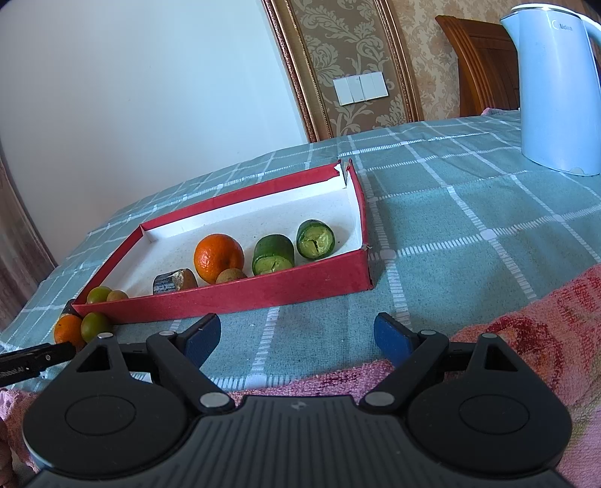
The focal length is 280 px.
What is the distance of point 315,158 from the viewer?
0.488 metres

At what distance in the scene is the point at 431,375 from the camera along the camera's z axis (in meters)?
0.068

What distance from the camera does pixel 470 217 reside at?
0.694ft

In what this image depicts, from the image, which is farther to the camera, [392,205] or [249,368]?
[392,205]

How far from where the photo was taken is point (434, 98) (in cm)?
82.4

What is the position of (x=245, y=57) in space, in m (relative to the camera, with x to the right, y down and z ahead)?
(-0.164, -0.601, 0.719)

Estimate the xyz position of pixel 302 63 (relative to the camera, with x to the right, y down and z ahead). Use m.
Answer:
(0.015, -0.536, 0.677)

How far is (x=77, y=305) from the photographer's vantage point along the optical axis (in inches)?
8.58

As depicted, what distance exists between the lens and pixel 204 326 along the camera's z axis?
11.1cm

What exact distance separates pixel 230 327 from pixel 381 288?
0.109m

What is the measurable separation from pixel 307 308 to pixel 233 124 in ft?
2.618

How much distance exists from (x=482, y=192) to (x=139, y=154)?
37.46 inches

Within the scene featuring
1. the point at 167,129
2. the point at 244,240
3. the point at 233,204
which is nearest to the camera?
the point at 244,240

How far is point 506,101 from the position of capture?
0.716 m

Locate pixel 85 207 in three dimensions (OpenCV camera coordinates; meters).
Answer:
(-0.802, -0.160, 0.830)

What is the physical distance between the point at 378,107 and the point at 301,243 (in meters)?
0.757

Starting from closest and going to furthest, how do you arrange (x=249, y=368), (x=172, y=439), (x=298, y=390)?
(x=172, y=439), (x=298, y=390), (x=249, y=368)

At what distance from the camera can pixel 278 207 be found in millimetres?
330

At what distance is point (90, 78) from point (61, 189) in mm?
429

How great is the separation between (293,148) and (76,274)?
52.5cm

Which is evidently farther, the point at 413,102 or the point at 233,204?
the point at 413,102

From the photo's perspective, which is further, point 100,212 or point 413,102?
point 100,212

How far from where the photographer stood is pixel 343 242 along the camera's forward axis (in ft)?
0.769
